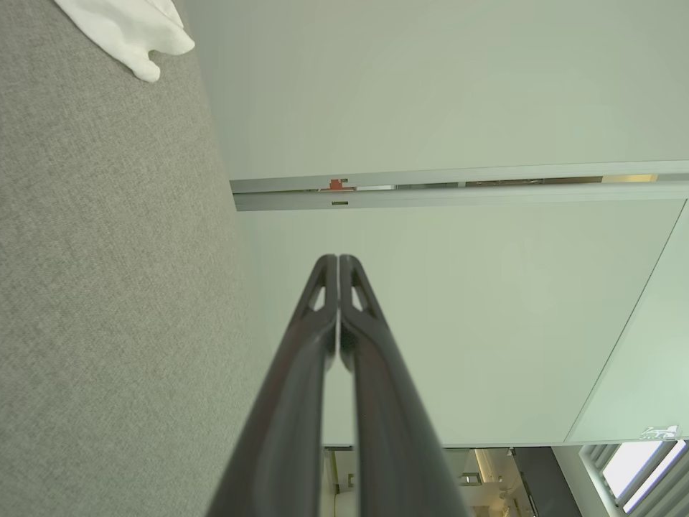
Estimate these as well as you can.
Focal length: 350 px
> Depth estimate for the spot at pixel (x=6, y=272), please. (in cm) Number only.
13.5
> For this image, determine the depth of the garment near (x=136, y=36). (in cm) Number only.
21.2
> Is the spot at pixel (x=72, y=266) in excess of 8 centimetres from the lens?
yes
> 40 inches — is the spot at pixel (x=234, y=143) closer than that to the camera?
yes
